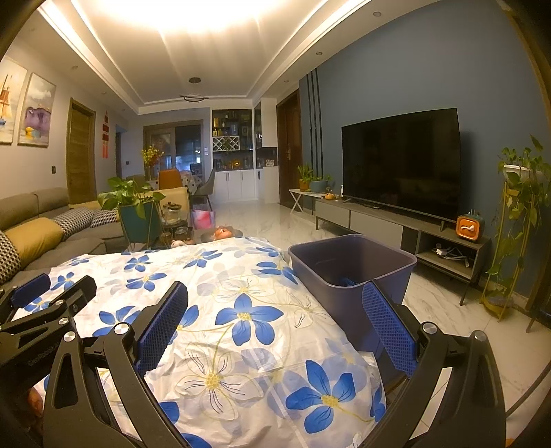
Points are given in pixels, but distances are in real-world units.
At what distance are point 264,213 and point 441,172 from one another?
9.490 feet

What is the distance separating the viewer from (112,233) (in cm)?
136.8

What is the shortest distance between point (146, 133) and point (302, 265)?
5.29m

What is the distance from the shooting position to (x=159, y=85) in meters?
2.88

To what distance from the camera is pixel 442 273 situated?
1.24 metres

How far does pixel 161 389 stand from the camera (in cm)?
16.5

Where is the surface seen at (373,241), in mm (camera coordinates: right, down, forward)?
(251, 40, 508)

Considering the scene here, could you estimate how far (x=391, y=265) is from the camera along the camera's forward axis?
447 millimetres

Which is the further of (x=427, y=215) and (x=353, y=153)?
(x=353, y=153)

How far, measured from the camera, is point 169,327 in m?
0.08

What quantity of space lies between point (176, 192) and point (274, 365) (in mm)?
2200

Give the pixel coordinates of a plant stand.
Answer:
(521,248)

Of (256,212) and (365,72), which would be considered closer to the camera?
(365,72)

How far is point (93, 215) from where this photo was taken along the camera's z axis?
5.334 feet

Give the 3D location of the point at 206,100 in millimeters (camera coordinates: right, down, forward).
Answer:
(-1621, -2915, 4147)

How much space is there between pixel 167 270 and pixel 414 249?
1485mm

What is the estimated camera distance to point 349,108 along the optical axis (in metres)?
2.16
